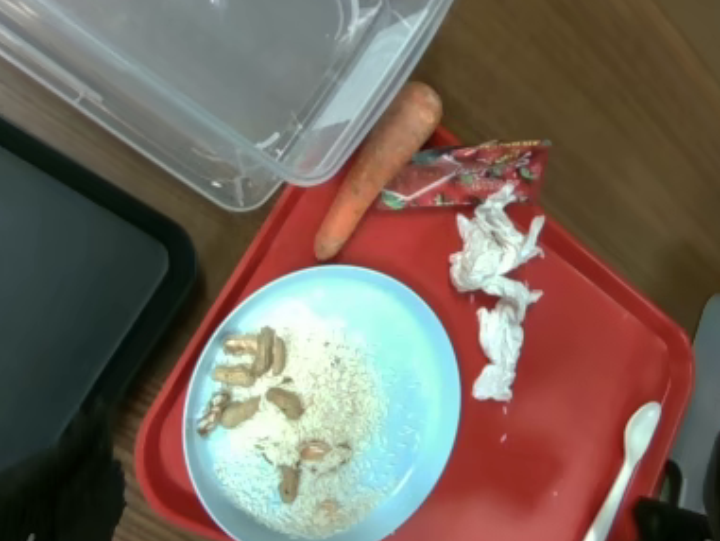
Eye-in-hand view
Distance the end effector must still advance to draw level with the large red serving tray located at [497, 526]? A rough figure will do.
25 centimetres
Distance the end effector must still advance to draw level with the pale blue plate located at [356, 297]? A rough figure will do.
28 centimetres
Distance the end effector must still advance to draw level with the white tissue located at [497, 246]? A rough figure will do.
33 centimetres
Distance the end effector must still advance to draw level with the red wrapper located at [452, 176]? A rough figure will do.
34 centimetres
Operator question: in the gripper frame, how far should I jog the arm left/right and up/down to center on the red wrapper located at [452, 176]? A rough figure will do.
Right 3 centimetres / down 8 centimetres
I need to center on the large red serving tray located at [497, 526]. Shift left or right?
Right
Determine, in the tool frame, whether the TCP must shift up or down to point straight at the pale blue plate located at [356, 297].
Down
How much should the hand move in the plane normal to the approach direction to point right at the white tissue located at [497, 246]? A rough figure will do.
Right 6 centimetres / down 13 centimetres
